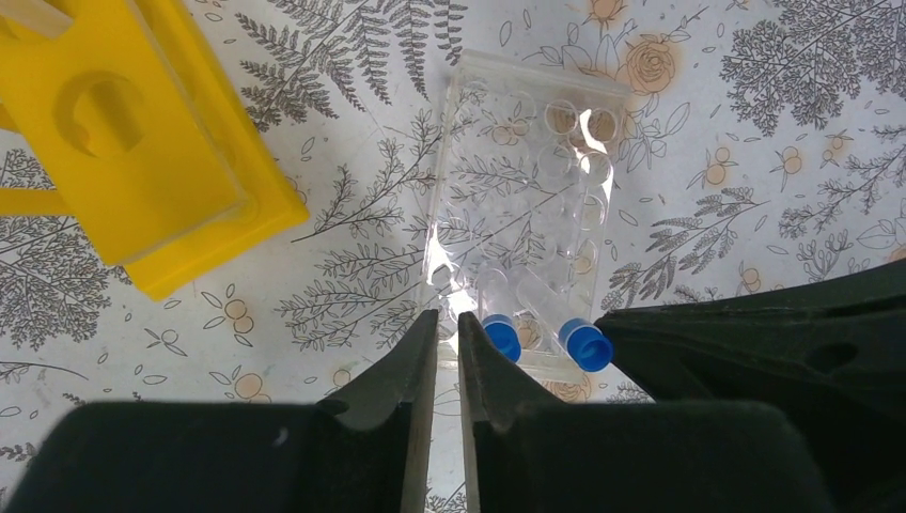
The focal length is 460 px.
Straight-line distance from the fingertips of the gripper to the long yellow holed rack at [124, 109]: greater than 4 inches? Return a boolean.
True
what move in the camera's directions, left/right, up/down and forward/back, gets the blue cap at [590, 347] to where the long yellow holed rack at [124, 109] is?
Left by 7.0 inches, up by 3.5 inches, forward by 1.7 inches
